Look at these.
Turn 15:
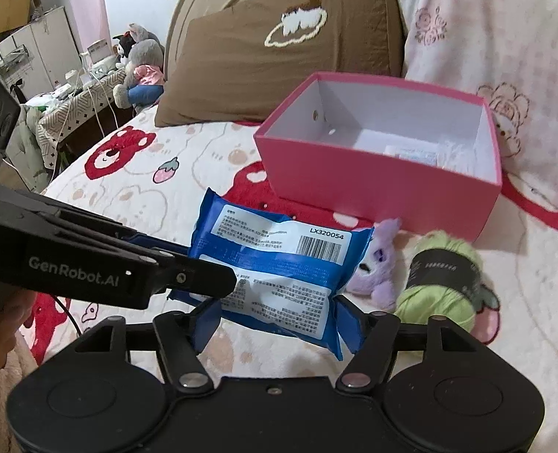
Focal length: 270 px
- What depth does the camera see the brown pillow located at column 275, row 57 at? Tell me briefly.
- Maybe 47.2 cm.
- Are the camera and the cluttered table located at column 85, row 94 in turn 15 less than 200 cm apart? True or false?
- True
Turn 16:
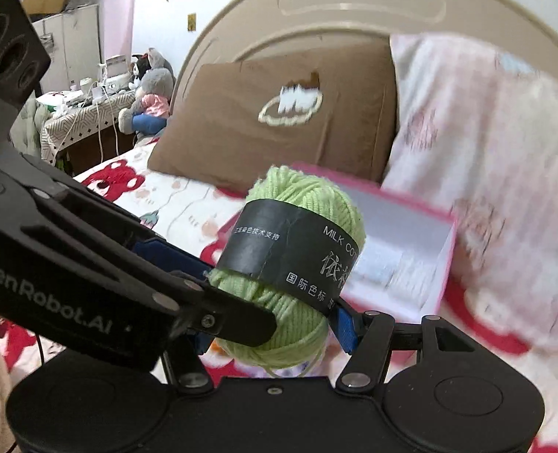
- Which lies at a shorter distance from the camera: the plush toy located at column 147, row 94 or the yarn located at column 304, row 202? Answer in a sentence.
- Pretty sure it's the yarn.
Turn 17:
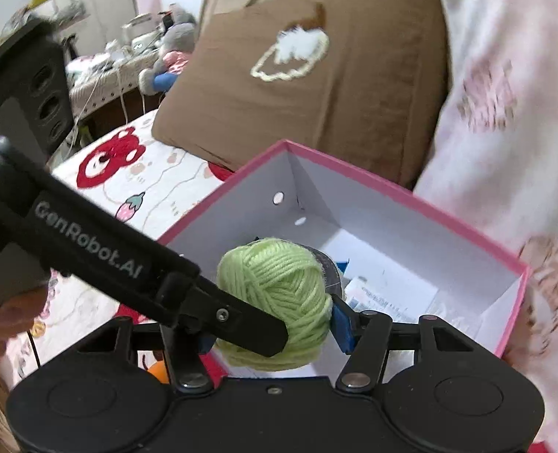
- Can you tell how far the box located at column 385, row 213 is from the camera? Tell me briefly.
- Estimated at 25.4 cm.
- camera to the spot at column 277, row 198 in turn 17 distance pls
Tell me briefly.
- 34.3 cm from the camera.
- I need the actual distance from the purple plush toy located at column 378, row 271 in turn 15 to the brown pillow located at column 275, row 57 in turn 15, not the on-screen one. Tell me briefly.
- 44.6 cm or so.
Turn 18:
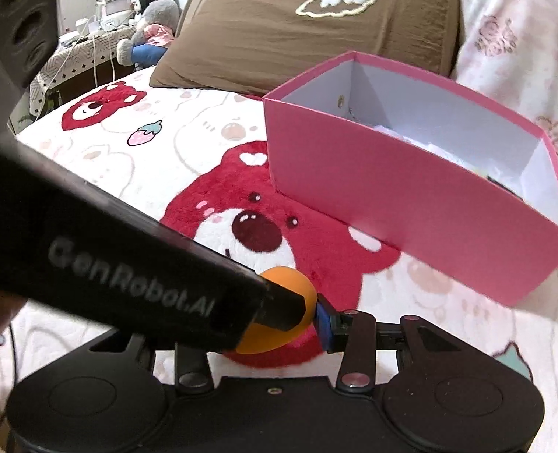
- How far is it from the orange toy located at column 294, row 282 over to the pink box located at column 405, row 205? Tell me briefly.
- 12.5 cm
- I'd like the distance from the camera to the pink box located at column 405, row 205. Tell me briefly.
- Roughly 20.0 cm.
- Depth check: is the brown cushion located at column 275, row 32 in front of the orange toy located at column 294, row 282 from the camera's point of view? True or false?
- False
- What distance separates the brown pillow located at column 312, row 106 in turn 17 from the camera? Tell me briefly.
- 29.7 cm or so.
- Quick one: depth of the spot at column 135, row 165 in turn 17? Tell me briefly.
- Somewhere near 56.9 cm.
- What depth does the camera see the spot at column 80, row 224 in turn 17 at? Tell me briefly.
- Depth: 6.1 cm.
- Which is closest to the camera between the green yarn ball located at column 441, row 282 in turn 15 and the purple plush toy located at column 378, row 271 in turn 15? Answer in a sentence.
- It's the green yarn ball.
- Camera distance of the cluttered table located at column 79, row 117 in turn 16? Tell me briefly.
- Roughly 96.7 cm.
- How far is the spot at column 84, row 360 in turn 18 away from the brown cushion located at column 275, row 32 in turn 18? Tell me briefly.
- Around 51.0 cm.
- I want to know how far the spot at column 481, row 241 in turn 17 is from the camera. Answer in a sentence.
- Its depth is about 17.7 cm.
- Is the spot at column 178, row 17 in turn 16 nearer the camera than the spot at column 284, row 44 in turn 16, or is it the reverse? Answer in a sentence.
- The spot at column 284, row 44 in turn 16 sits closer.
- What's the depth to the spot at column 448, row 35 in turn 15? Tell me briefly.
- About 27.9 cm.
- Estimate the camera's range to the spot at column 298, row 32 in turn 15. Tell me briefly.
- Estimated at 43.2 cm.
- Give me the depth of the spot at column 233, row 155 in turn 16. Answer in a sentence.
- That's 57.8 cm.
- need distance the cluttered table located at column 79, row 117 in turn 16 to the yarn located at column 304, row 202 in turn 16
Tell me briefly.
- ~136.3 cm
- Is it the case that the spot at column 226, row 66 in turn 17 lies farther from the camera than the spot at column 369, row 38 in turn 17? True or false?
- True
